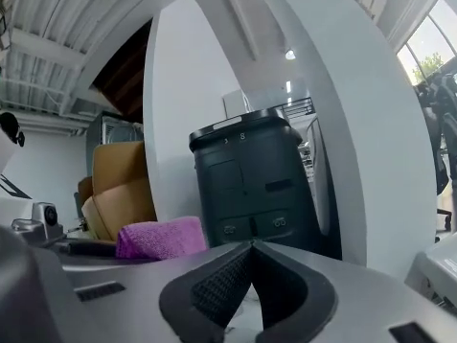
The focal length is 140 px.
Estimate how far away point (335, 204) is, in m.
0.713
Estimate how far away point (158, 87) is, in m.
0.726
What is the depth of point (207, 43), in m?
1.572
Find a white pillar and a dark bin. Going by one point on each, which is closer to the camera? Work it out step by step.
White pillar: pixel (368, 109), depth ≈ 23.0 cm
Dark bin: pixel (255, 193), depth ≈ 60.7 cm
Compare the depths: 23.0 < 60.7
Closer to the camera: white pillar
